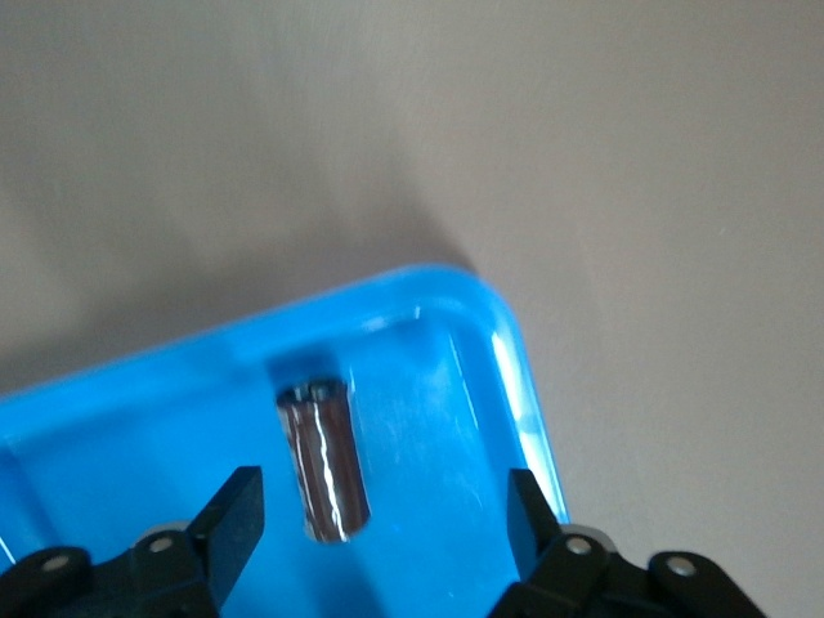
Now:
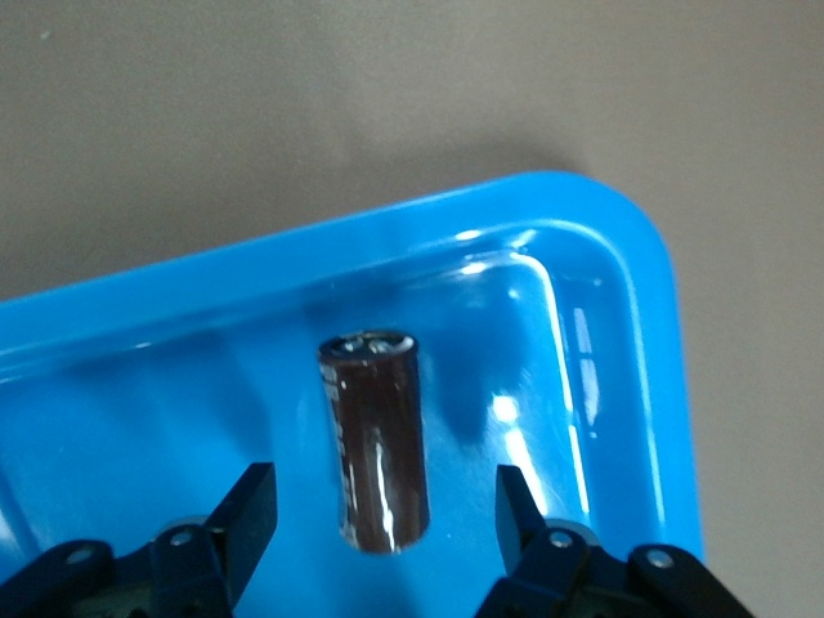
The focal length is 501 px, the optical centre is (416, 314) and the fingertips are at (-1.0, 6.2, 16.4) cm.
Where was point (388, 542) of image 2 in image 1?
[338, 533]
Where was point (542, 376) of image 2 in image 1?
[448, 397]
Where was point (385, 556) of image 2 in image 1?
[339, 545]
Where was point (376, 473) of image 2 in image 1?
[324, 484]
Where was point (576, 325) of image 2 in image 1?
[468, 359]
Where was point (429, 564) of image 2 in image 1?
[377, 548]
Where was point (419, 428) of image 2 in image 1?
[355, 447]
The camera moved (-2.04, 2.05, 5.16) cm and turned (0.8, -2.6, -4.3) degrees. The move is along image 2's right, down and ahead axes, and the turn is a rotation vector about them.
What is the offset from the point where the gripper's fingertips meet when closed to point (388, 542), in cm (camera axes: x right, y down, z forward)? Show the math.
Match in image 1: (338, 533)
Lens distortion: small
Without the rotation = (338, 533) rotated by (-0.8, 2.6, 4.3) degrees = (344, 534)
Disparity in x = 344 - 388 = -44 px
Pixels from centre = 344 - 416 = -72 px
Depth = (focal length · move right - pixels from centre · move ahead) / disparity = (501 · (-2.04) - (-72) · 5.16) / (-44) = (-1022.04 - (-371.52)) / (-44) = -650.52 / (-44) = 14.8 cm
Right of the camera = (x - centre x) · depth / focal length = (388 - 416) · 14.8 / 501 = -0.8 cm
Down from the camera = (y - centre y) · depth / focal length = (542 - 314) · 14.8 / 501 = 6.7 cm
From the fingertips = (right, down, depth) - fingertips = (-0.8, 6.7, 14.8) - (-1.0, 6.2, 16.4) = (0.2, 0.5, -1.6) cm
Would closing now pinch that exact spot? yes
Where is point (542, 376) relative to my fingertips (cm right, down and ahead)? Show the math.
Match in image 1: (448, 397)
Lens distortion: small
Without the rotation = (448, 397) rotated by (-0.8, 2.6, 4.3) degrees = (464, 408)
Disparity in x = 464 - 542 = -78 px
Pixels from centre = 464 - 416 = 48 px
Depth = (focal length · move right - pixels from centre · move ahead) / disparity = (501 · (-2.04) - 48 · 5.16) / (-78) = (-1022.04 - 247.68) / (-78) = -1269.72 / (-78) = 16.3 cm
Right of the camera = (x - centre x) · depth / focal length = (542 - 416) · 16.3 / 501 = 4.1 cm
Down from the camera = (y - centre y) · depth / focal length = (376 - 314) · 16.3 / 501 = 2.0 cm
From the fingertips = (right, down, depth) - fingertips = (4.1, 2.0, 16.3) - (-1.0, 6.2, 16.4) = (5.1, -4.2, -0.1) cm
Would closing now pinch that exact spot? no
